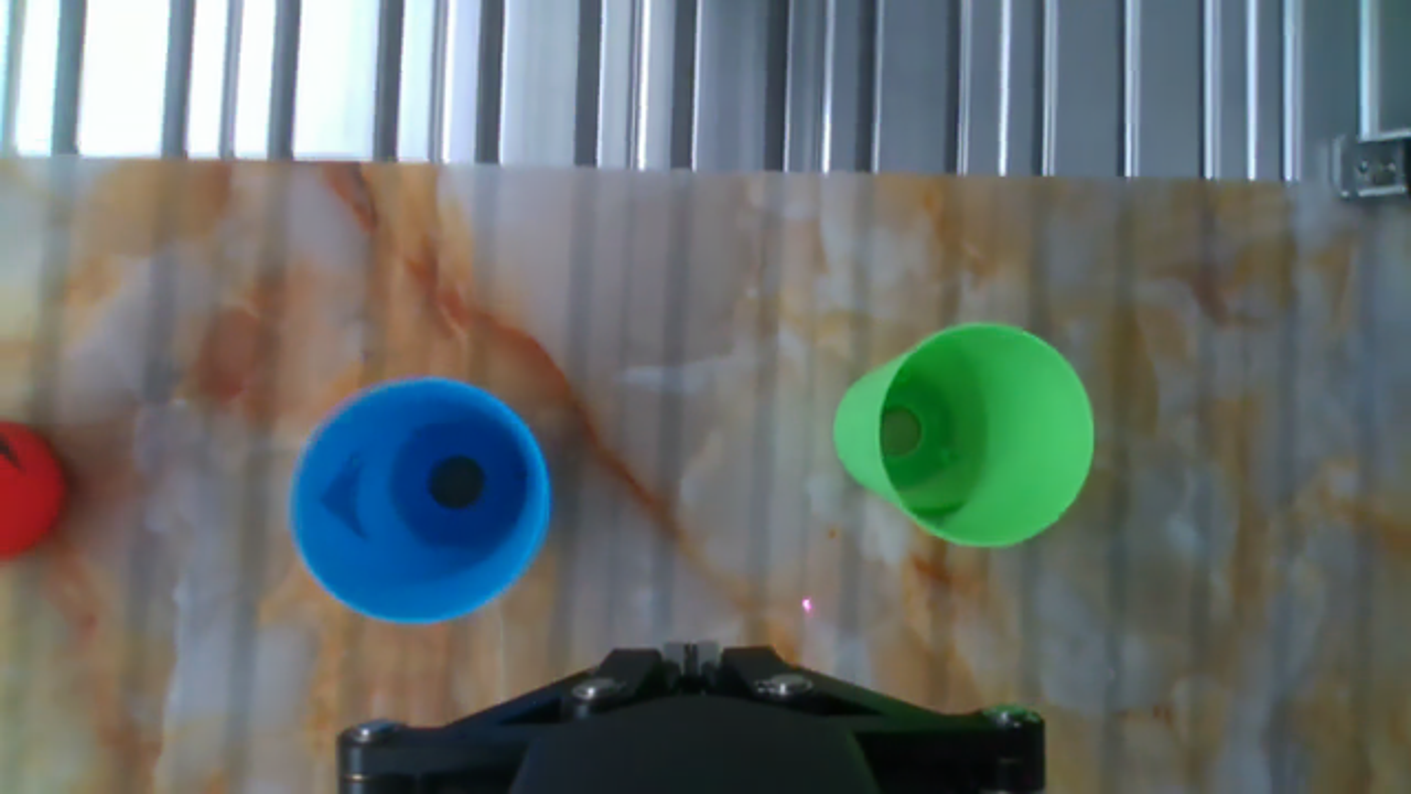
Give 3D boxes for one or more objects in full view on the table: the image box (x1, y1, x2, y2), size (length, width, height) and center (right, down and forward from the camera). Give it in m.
- blue cup: [291, 377, 551, 624]; [0.076, 0.075, 0.086]; [-0.095, 0.035, 0.357] m
- green cup: [833, 324, 1094, 547]; [0.076, 0.074, 0.088]; [0.089, 0.015, 0.381] m

